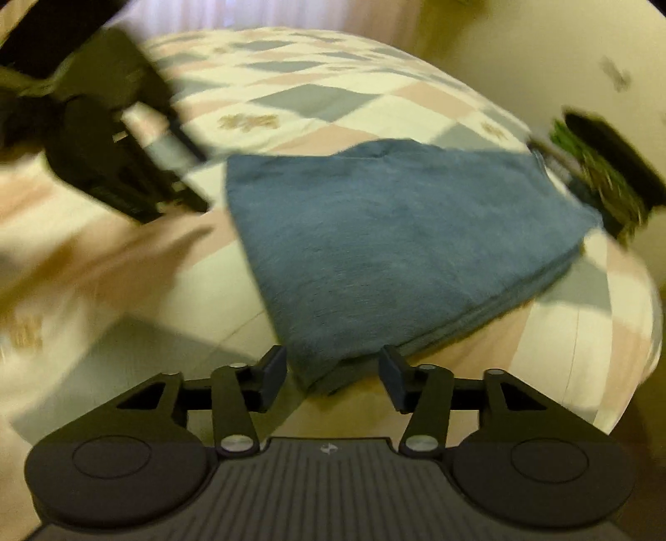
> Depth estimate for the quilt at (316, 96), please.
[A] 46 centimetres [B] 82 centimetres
A
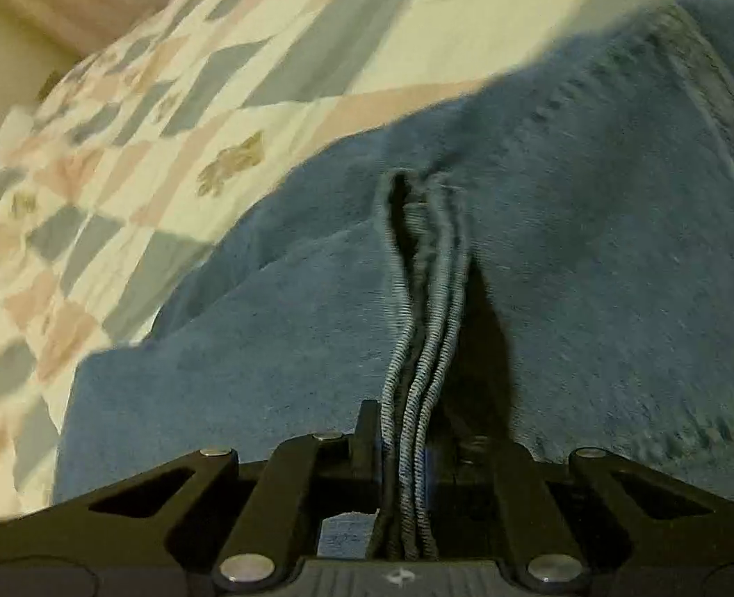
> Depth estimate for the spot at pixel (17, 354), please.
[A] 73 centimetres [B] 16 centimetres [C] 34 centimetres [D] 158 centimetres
A
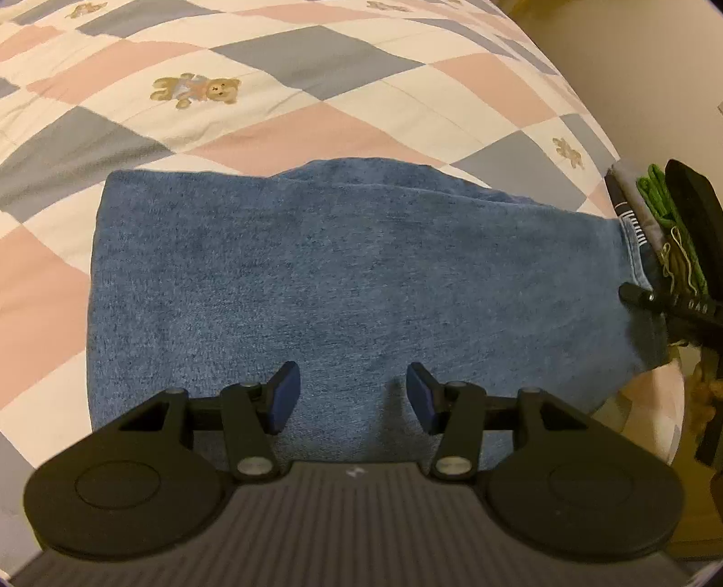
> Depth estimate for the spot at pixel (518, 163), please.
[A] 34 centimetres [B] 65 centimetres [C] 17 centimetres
A
